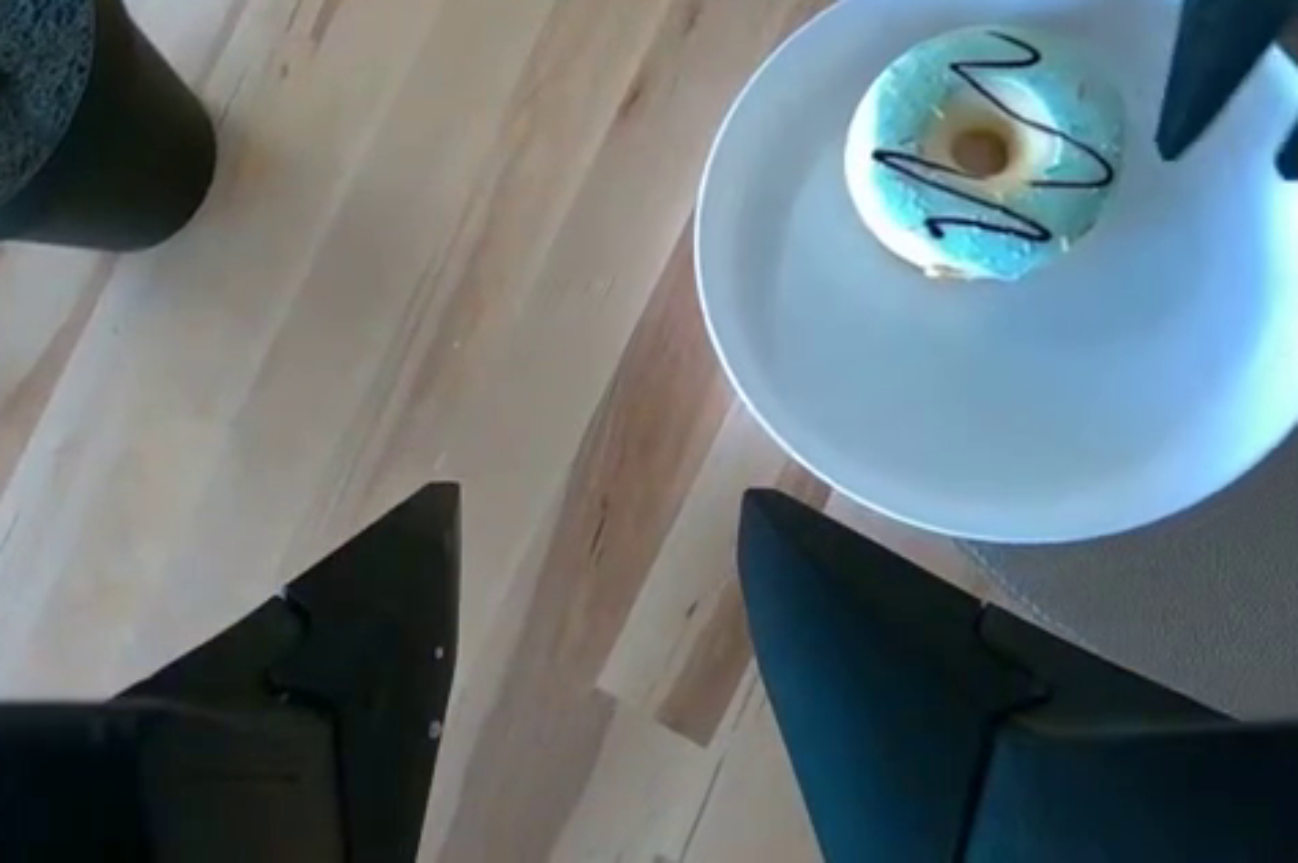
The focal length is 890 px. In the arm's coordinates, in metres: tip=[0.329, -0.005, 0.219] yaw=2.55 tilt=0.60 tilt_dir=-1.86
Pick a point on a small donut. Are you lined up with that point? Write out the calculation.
Small donut: pixel (987, 121)
Where the gripper would land, going straight down: (692, 562)
Error right in the picture: about 0.101 m
Error up in the picture: about 0.135 m
Picture right, in the arm's axes = (cos(yaw), sin(yaw)) = (cos(2.55), sin(2.55)) = (-0.830, 0.558)
Picture up, in the arm's axes = (-sin(yaw), cos(yaw)) = (-0.558, -0.830)
Move = error right * picture right + error up * picture up = 0.101 * (-0.830, 0.558) + 0.135 * (-0.558, -0.830) = (-0.159, -0.056) m
New position = tip + move = (0.329, -0.005) + (-0.159, -0.056) = (0.170, -0.061) m
Distance to move = sqrt((-0.159)^2 + (-0.056)^2) = 0.169 m
Lined up (within 0.02 m)? 0.169 >= 0.02, so no
